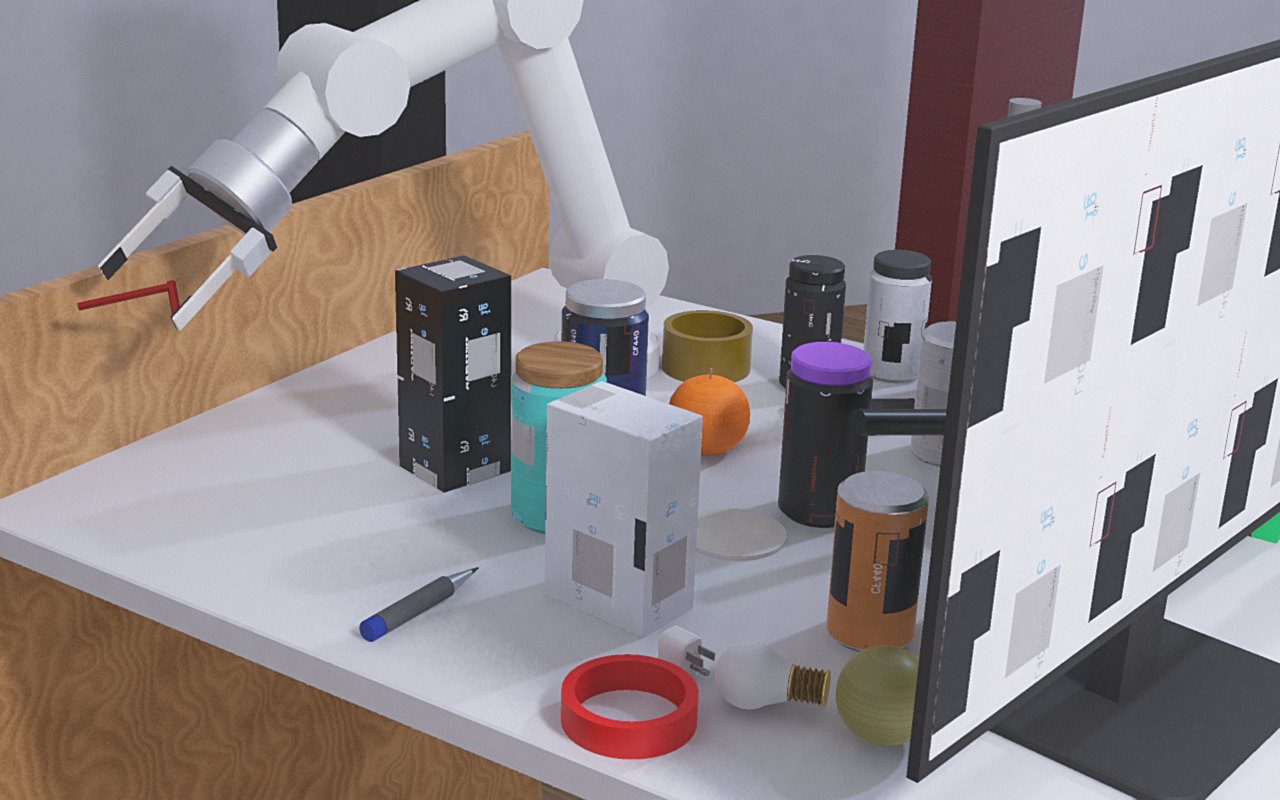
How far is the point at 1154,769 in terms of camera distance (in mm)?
1119

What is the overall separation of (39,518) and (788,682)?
0.658 m

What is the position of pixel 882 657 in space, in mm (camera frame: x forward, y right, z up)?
(1131, 160, -170)

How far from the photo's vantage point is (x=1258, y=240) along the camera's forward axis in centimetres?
111.6

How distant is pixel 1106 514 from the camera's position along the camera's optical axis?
1056 mm

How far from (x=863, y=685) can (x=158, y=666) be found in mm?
822

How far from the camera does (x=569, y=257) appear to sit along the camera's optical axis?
5.619ft

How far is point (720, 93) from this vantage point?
14.289 ft

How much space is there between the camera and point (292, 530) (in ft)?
4.641

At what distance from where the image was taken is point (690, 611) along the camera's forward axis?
131.1 cm

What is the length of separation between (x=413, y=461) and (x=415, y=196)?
42.1 centimetres

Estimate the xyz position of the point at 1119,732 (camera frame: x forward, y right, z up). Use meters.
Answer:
(1.158, 0.325, -0.225)

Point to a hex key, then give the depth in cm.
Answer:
(136, 294), 141.8 cm

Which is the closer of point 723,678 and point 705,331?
point 723,678

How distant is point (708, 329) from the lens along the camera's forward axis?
71.12 inches

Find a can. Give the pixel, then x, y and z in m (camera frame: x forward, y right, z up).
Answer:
(876,560), at (1.228, 0.170, -0.115)

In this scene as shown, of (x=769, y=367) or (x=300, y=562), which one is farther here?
(x=769, y=367)

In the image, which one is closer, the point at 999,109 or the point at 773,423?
the point at 773,423

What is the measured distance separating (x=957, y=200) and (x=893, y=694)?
5.038ft
